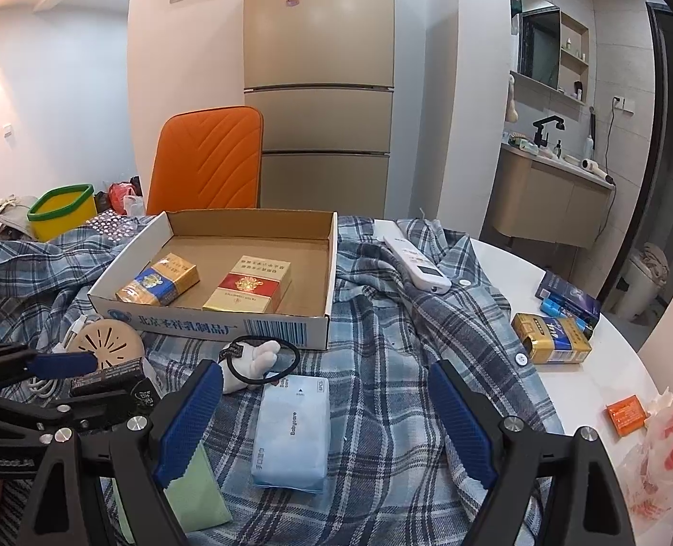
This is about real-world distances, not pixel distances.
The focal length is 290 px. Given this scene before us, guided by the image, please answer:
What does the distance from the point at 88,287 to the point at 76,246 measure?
0.08m

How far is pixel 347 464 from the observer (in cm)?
14.9

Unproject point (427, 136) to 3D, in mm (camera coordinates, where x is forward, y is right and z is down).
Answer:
(1248, 438, -653)

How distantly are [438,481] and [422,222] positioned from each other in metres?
0.36

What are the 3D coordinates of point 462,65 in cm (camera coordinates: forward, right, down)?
(82.3, 47.8, -78.4)

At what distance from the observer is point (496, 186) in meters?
1.18

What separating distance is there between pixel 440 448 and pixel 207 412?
145mm

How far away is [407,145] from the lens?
1.44 meters

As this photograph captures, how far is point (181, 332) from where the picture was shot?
22.7 cm

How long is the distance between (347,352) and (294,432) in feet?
0.28

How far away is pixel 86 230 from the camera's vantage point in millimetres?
342

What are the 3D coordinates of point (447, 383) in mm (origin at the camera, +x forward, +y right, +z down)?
(92, 39, 38)

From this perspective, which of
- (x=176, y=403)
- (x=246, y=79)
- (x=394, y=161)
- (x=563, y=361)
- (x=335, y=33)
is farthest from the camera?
(x=394, y=161)

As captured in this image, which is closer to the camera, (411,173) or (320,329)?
(320,329)

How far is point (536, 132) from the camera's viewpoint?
1.25 meters

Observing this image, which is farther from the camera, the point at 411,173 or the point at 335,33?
the point at 411,173

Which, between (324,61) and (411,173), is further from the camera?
(411,173)

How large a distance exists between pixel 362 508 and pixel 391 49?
1104 mm

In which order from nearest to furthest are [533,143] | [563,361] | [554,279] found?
1. [563,361]
2. [554,279]
3. [533,143]

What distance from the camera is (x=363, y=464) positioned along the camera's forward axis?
151 millimetres

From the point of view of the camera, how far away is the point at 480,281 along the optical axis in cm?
31.1

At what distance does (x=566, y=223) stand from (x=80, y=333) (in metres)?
1.72

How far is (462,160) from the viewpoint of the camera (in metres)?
1.04
